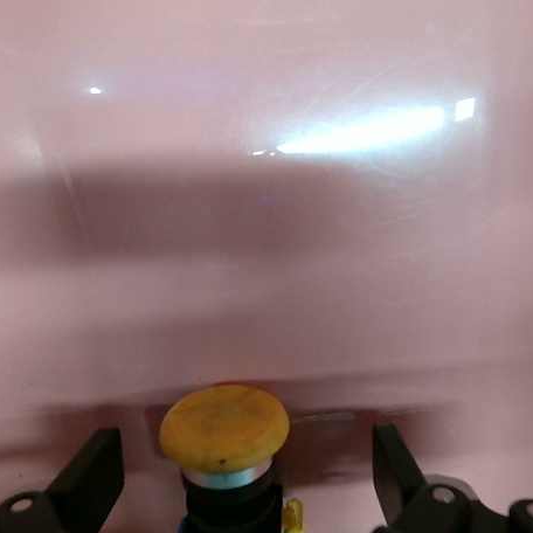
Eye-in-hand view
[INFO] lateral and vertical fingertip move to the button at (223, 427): 0.7cm left; 1.7cm up
